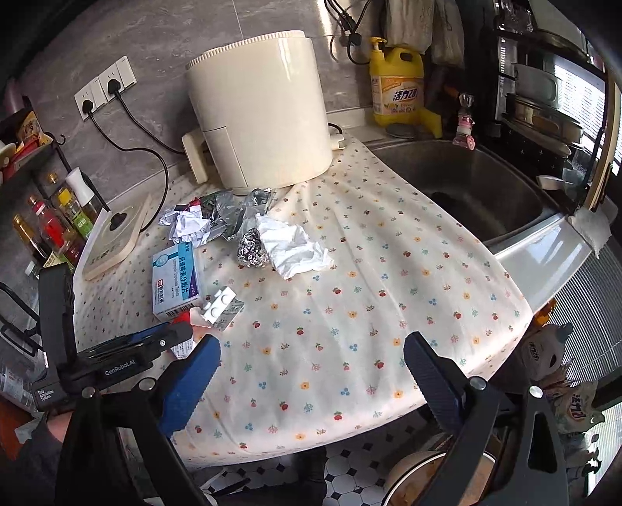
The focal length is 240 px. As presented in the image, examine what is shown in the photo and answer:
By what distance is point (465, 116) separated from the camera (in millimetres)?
321

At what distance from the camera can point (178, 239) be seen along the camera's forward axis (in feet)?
0.996

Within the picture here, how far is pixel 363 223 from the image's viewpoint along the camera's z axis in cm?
30.1

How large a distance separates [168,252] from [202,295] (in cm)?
9.2

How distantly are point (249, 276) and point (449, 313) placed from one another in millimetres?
224

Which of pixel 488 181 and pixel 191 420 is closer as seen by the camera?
pixel 191 420

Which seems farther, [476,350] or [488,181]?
[488,181]

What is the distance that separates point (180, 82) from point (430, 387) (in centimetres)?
63.8

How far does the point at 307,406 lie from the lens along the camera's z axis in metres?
0.176

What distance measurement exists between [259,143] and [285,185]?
0.087 meters

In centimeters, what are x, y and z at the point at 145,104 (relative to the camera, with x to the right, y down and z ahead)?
(-38.4, -37.8, 35.6)

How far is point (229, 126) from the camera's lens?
0.284 m

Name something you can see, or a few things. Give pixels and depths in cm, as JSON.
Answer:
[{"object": "medicine box", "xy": [177, 280], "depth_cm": 25.9}, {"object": "foil ball", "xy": [252, 249], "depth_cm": 26.3}, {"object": "white tissue", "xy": [295, 249], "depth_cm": 25.1}]

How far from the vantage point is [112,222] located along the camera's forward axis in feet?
1.326

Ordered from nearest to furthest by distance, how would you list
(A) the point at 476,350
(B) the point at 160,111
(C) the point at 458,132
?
(A) the point at 476,350
(C) the point at 458,132
(B) the point at 160,111

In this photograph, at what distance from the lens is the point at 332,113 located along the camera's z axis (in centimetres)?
51.2

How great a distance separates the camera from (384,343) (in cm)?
20.0

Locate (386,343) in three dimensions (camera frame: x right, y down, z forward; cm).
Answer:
(6.7, 6.8, 19.9)
